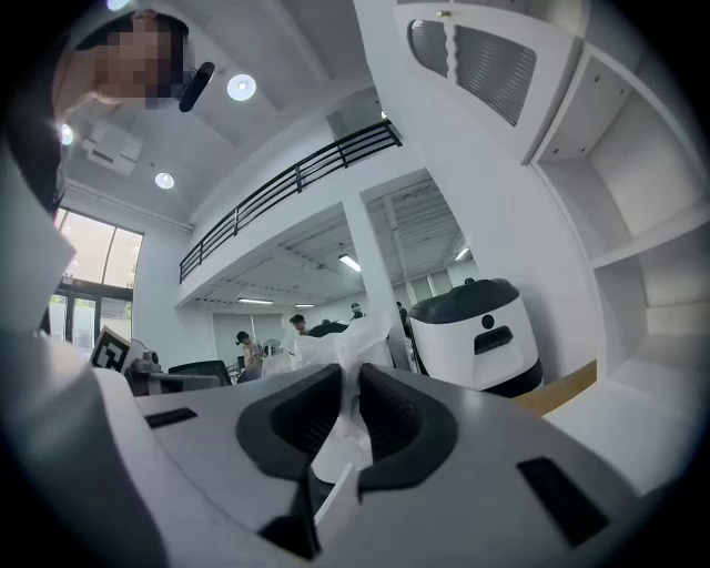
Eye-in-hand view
viewer distance to point (273, 148) - 2.86 metres
range point (466, 314) to point (421, 149) - 1.71 metres
point (231, 252) distance from point (273, 148) - 2.48 metres
point (211, 340) observed depth - 4.02 metres
straight-line distance point (335, 151) to point (211, 340) - 5.86 metres
